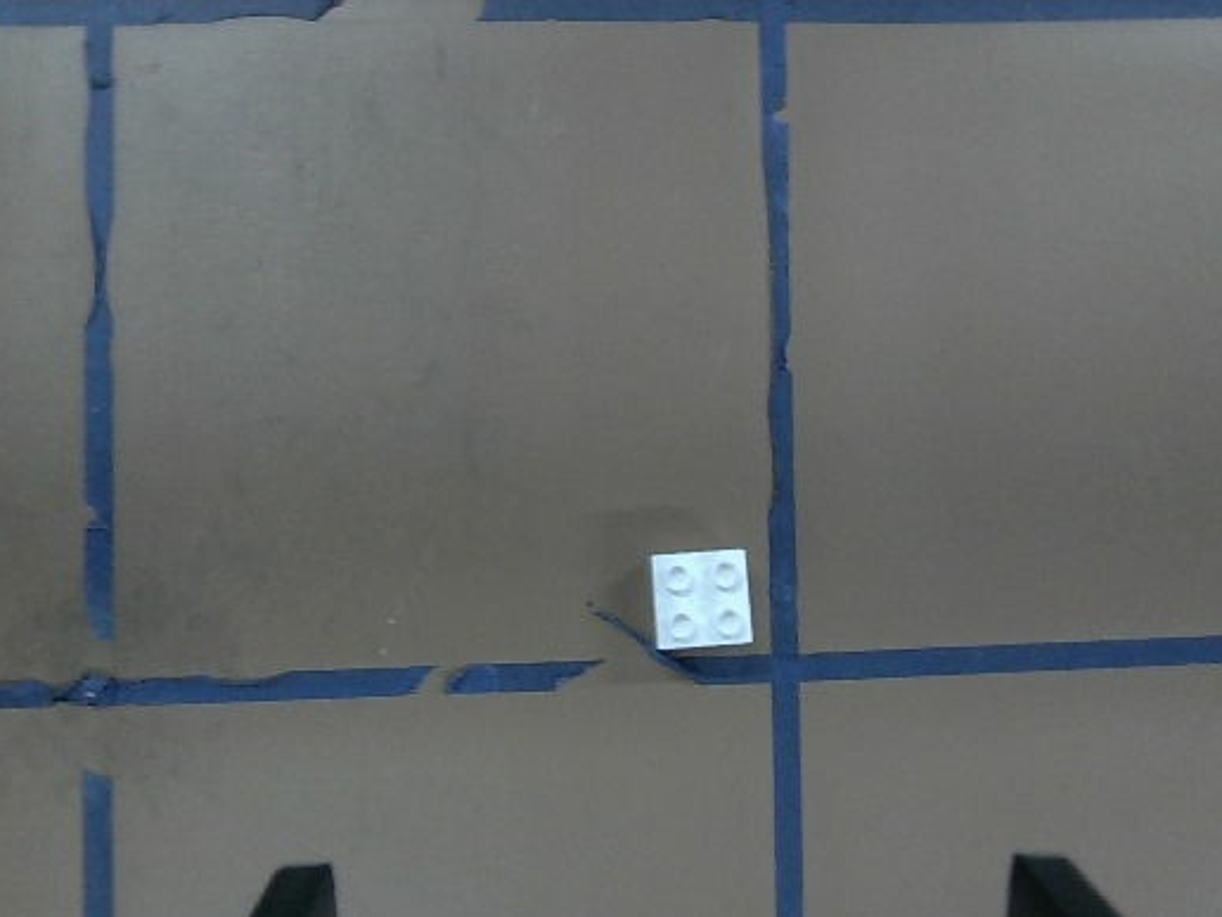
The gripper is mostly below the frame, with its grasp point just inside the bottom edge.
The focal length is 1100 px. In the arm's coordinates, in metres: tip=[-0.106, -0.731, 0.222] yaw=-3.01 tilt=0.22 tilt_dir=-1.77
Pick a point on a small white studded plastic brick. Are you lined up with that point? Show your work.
Small white studded plastic brick: pixel (699, 586)
Where the gripper would land: (577, 721)
Gap right in the picture ≈ 0.040 m
Gap up in the picture ≈ 0.045 m
Picture right, in the arm's axes = (cos(yaw), sin(yaw)) = (cos(-3.01), sin(-3.01)) = (-0.991, -0.131)
Picture up, in the arm's axes = (-sin(yaw), cos(yaw)) = (0.131, -0.991)
Move = gap right × picture right + gap up × picture up = 0.040 × (-0.991, -0.131) + 0.045 × (0.131, -0.991) = (-0.034, -0.050) m
New position = tip + move = (-0.106, -0.731) + (-0.034, -0.050) = (-0.140, -0.781) m
Length of the move = √((-0.034)² + (-0.050)²) = 0.060 m
Lined up (within 0.02 m)? 0.060 ≥ 0.02, so no
